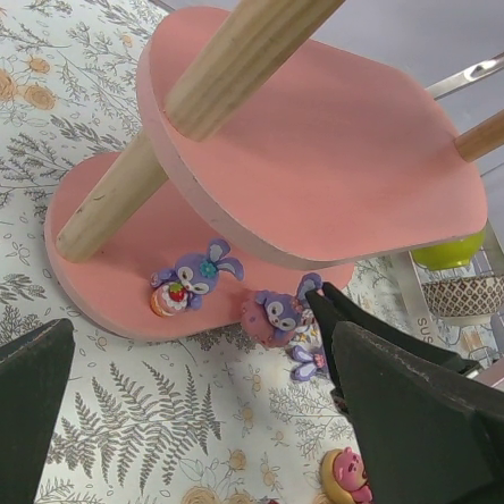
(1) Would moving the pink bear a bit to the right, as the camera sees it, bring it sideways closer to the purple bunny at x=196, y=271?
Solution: no
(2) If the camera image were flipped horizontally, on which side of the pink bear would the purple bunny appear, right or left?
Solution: right
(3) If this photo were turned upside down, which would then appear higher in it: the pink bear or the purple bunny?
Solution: the pink bear
